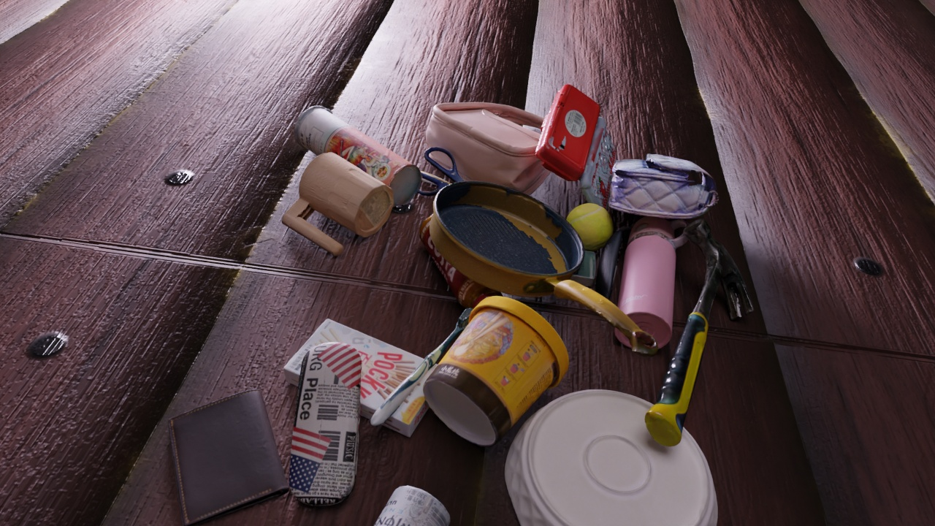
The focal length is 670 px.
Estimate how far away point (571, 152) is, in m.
0.977
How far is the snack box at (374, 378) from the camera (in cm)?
72.8
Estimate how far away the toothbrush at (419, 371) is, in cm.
71.7
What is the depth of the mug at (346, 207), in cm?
91.3
